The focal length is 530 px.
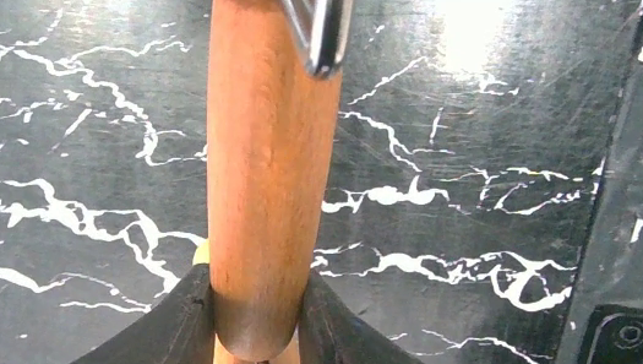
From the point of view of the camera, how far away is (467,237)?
0.252 metres

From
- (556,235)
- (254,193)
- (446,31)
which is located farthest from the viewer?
(556,235)

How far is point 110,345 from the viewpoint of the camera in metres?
0.084

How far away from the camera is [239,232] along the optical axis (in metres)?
0.099

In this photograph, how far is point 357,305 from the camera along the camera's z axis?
0.262 metres

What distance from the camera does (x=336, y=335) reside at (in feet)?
0.304

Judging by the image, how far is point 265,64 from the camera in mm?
78

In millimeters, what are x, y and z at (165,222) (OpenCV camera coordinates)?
(-77, 20, 255)

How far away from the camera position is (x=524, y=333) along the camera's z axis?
26.3cm

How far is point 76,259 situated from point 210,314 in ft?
0.590

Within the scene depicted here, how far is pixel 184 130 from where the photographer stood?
24.3 cm

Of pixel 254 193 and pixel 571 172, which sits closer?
pixel 254 193

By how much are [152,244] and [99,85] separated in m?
0.081

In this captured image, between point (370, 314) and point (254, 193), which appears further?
point (370, 314)

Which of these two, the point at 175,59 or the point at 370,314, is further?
the point at 370,314

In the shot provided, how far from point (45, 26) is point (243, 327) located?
19.1 cm

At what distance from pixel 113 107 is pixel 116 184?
37 millimetres

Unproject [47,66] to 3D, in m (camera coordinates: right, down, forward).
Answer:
(-0.128, -0.054, 0.238)

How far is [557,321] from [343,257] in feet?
0.350

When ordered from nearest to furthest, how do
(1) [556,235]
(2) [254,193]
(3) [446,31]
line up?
(2) [254,193] < (3) [446,31] < (1) [556,235]

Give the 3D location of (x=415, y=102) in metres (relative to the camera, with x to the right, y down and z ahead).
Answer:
(0.040, -0.034, 0.238)

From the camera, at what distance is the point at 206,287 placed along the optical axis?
0.118m
